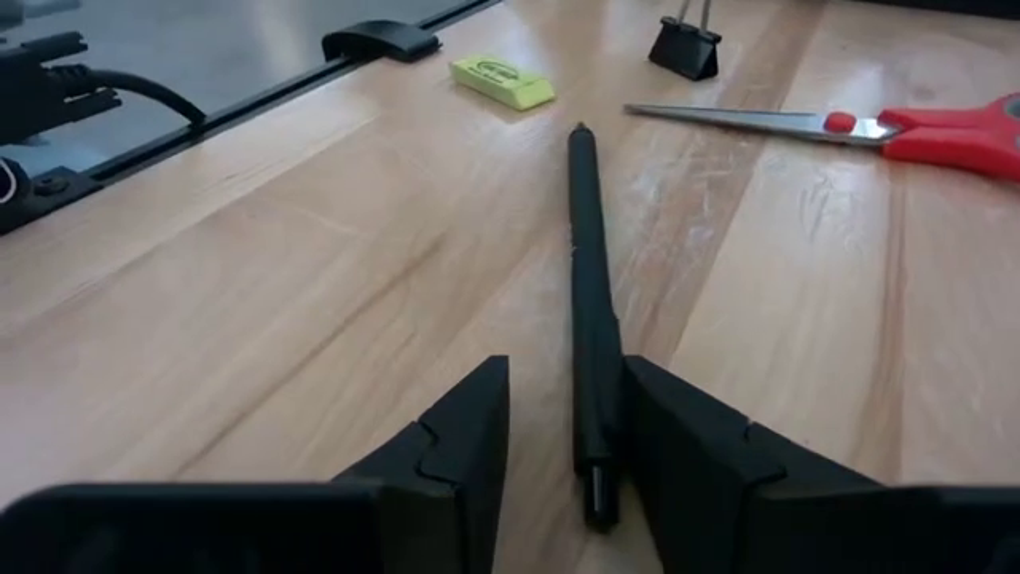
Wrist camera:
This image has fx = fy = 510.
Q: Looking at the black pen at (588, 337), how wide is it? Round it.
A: 1 cm.
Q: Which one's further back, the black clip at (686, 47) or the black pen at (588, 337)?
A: The black clip.
